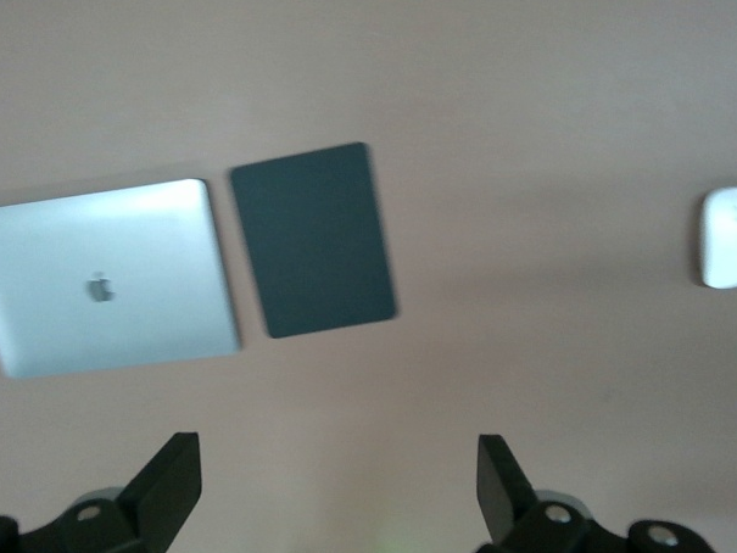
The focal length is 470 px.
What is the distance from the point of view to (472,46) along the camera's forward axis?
19.57 inches

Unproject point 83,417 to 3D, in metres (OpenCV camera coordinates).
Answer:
(-0.373, 0.184, 0.611)

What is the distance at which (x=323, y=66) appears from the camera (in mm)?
505

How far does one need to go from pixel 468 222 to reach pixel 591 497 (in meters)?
0.407

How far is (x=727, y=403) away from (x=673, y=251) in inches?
8.47

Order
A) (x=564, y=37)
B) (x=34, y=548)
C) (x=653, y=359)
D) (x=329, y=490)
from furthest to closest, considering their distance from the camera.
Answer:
1. (x=329, y=490)
2. (x=653, y=359)
3. (x=564, y=37)
4. (x=34, y=548)

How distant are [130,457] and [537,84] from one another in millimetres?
680

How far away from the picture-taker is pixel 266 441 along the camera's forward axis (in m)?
0.612

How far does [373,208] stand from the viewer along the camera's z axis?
53.7 centimetres

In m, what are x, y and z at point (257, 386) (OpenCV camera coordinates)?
(-0.140, 0.139, 0.594)

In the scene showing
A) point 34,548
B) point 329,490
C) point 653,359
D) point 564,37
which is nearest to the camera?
point 34,548

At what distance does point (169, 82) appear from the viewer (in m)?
0.513

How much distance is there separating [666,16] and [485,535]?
65.8 cm

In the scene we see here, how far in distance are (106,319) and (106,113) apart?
0.789ft

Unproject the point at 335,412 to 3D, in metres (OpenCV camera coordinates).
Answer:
(-0.042, 0.173, 0.600)

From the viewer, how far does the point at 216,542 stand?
652mm

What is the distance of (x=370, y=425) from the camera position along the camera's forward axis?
1.977ft

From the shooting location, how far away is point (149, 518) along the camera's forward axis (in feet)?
0.381

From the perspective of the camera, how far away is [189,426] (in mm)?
610

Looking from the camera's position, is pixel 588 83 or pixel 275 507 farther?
pixel 275 507

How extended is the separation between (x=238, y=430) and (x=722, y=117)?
0.673m

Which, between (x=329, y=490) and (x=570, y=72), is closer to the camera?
(x=570, y=72)

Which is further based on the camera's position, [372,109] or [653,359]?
[653,359]
